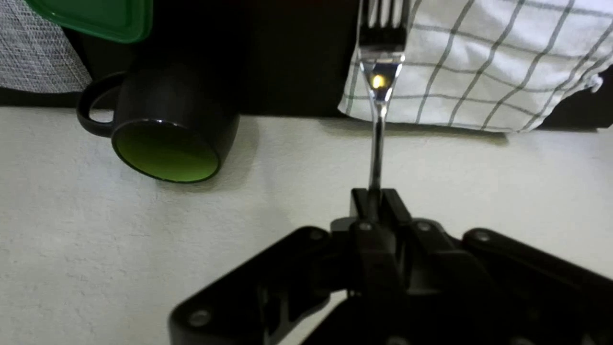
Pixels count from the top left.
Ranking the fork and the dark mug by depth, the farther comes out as the dark mug.
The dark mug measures 13.8cm across.
